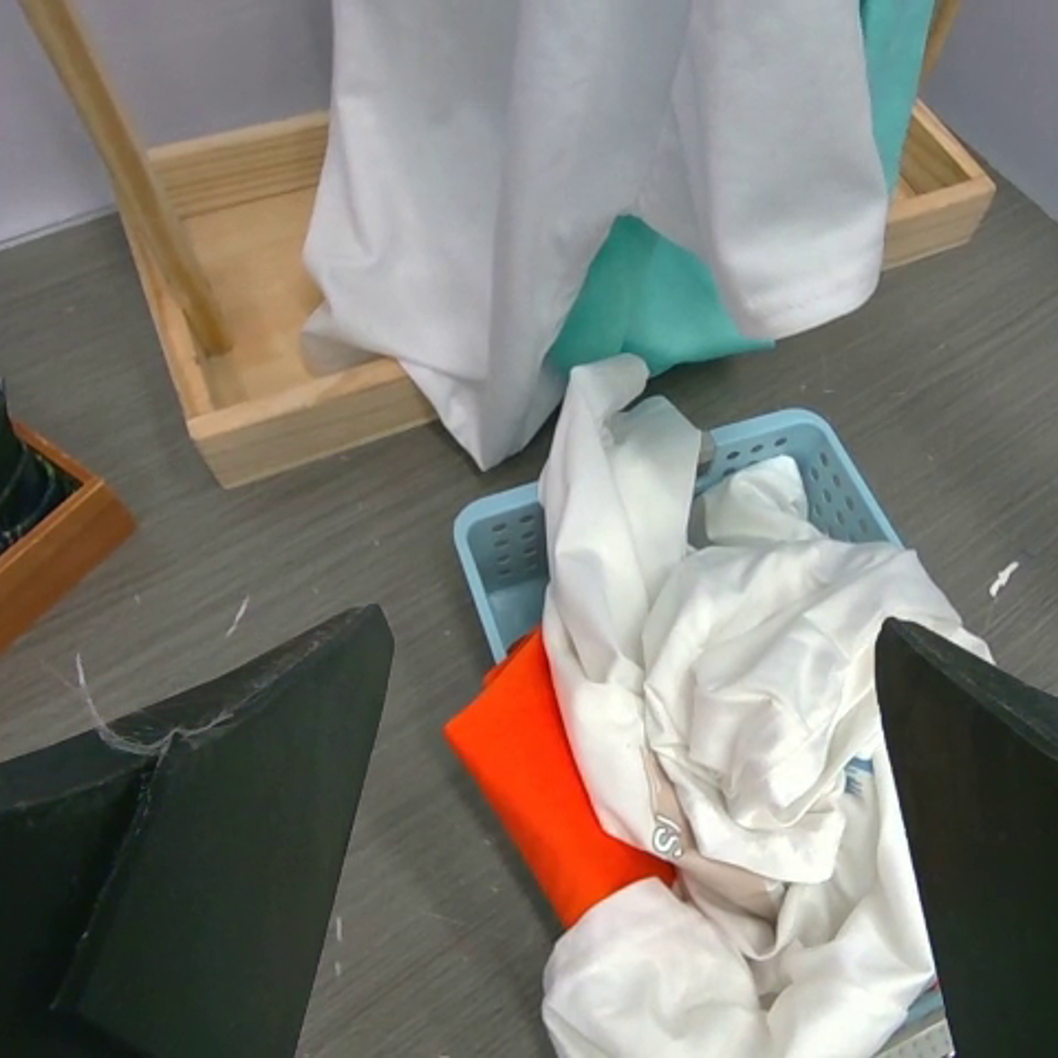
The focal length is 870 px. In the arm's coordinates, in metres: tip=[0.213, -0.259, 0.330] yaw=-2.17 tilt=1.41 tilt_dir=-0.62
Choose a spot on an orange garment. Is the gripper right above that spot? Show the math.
Orange garment: at (508, 739)
Spot straight below the gripper: (578, 852)
Offset right in the image ≈ -0.030 m
Offset up in the image ≈ 0.041 m
Image right, in the arm's axes = (cos(yaw), sin(yaw)) = (cos(-2.17), sin(-2.17)) = (-0.564, -0.826)
Image up, in the arm's axes = (-sin(yaw), cos(yaw)) = (0.826, -0.564)
Move = offset right × image right + offset up × image up = -0.030 × (-0.564, -0.826) + 0.041 × (0.826, -0.564) = (0.051, 0.002) m
Goal = tip + move = (0.213, -0.259) + (0.051, 0.002) = (0.264, -0.257) m
Length of the move = √(0.051² + 0.002²) = 0.051 m
Lined up (within 0.02 m)? 0.051 ≥ 0.02, so no
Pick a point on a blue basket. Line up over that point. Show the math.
Blue basket: at (499, 530)
Spot straight below the gripper: (578, 852)
Offset right in the image ≈ -0.045 m
Offset up in the image ≈ 0.158 m
Image right, in the arm's axes = (cos(yaw), sin(yaw)) = (cos(-2.17), sin(-2.17)) = (-0.564, -0.826)
Image up, in the arm's axes = (-sin(yaw), cos(yaw)) = (0.826, -0.564)
Move = offset right × image right + offset up × image up = -0.045 × (-0.564, -0.826) + 0.158 × (0.826, -0.564) = (0.156, -0.052) m
Goal = tip + move = (0.213, -0.259) + (0.156, -0.052) = (0.369, -0.311) m
Length of the move = √(0.156² + (-0.052)²) = 0.164 m
Already lined up (within 0.02 m)? 0.164 ≥ 0.02, so no
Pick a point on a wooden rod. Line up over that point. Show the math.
Wooden rod: at (102, 115)
Spot straight below the gripper: (578, 852)
Offset right in the image ≈ -0.232 m
Offset up in the image ≈ 0.296 m
Image right, in the arm's axes = (cos(yaw), sin(yaw)) = (cos(-2.17), sin(-2.17)) = (-0.564, -0.826)
Image up, in the arm's axes = (-sin(yaw), cos(yaw)) = (0.826, -0.564)
Move = offset right × image right + offset up × image up = -0.232 × (-0.564, -0.826) + 0.296 × (0.826, -0.564) = (0.375, 0.025) m
Goal = tip + move = (0.213, -0.259) + (0.375, 0.025) = (0.588, -0.234) m
Length of the move = √(0.375² + 0.025²) = 0.376 m
Already lined up (within 0.02 m)? 0.376 ≥ 0.02, so no
